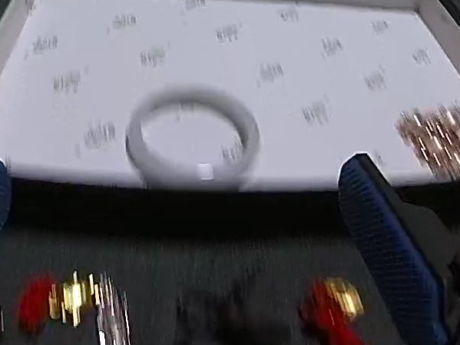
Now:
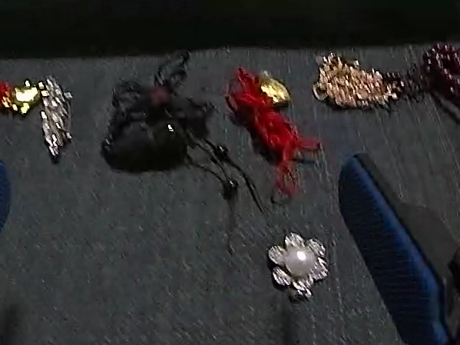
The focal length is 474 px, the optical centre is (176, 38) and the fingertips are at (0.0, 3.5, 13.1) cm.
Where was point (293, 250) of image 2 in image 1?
out of view
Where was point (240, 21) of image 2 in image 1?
[311, 206]
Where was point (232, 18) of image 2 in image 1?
[302, 203]
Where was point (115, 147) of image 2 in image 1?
out of view
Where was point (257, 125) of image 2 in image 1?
[331, 344]
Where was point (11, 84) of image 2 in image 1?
[57, 277]
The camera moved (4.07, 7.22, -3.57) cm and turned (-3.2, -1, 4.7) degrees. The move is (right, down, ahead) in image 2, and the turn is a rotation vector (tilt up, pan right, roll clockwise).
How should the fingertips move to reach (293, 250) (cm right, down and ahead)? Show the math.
In image 1: out of view, so can't triangulate
Estimated depth ≈ 15.0 cm
Right of the camera ≈ 4.1 cm
Down from the camera ≈ 7.4 cm
From the fingertips = (right, down, depth) - fingertips = (4.1, 7.4, 15.0) - (0.0, 3.5, 13.1) = (4.1, 3.9, 1.9) cm
Between the fingers? no
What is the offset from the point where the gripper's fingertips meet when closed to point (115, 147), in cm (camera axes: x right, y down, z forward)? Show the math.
In image 1: out of view, so can't triangulate
Estimated depth ≈ 18.5 cm
Right of the camera = (x - centre x) · depth / focal length = (115 - 176) · 18.5 / 474 = -2.4 cm
Down from the camera = (y - centre y) · depth / focal length = (147 - 38) · 18.5 / 474 = 4.3 cm
From the fingertips = (right, down, depth) - fingertips = (-2.4, 4.3, 18.5) - (0.0, 3.5, 13.1) = (-2.4, 0.8, 5.4) cm
Between the fingers? no
